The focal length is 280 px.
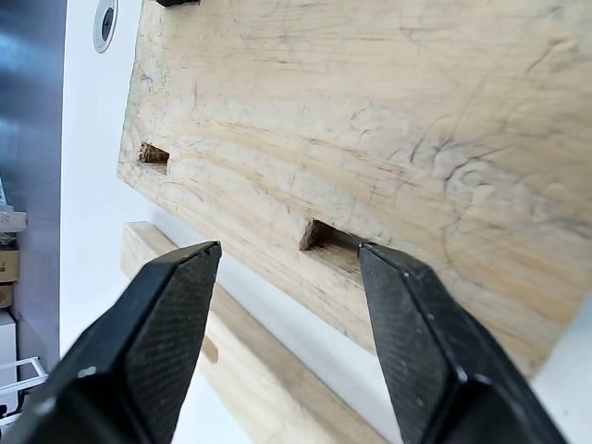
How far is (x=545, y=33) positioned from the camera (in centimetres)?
6.7

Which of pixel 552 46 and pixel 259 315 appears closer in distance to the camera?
pixel 552 46

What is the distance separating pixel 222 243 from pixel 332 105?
0.276 ft

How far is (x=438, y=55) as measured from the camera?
8.0cm

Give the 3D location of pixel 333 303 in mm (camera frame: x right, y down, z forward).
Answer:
(14, 25, 103)

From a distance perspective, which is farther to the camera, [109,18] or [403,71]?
[109,18]

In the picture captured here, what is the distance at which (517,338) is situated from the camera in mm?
75

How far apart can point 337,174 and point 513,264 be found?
5.9 cm

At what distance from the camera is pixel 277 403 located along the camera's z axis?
13.5 cm

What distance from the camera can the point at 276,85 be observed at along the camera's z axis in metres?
0.11

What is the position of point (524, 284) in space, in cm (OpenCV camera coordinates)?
(6.0, 1.3, 7.4)

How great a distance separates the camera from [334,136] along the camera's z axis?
0.332ft

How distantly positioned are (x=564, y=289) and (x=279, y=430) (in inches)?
4.98

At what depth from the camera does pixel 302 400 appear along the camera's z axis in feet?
0.42

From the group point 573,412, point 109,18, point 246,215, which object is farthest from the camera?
point 109,18

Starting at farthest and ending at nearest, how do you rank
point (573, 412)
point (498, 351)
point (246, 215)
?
point (246, 215)
point (573, 412)
point (498, 351)

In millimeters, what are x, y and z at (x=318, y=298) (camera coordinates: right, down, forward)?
(9, 24, 108)

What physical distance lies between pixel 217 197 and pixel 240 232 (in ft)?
0.08

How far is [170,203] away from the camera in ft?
0.53

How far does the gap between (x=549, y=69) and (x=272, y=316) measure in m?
0.13

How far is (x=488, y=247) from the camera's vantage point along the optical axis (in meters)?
0.08

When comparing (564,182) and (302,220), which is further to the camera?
(302,220)

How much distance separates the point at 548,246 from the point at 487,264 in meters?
0.01
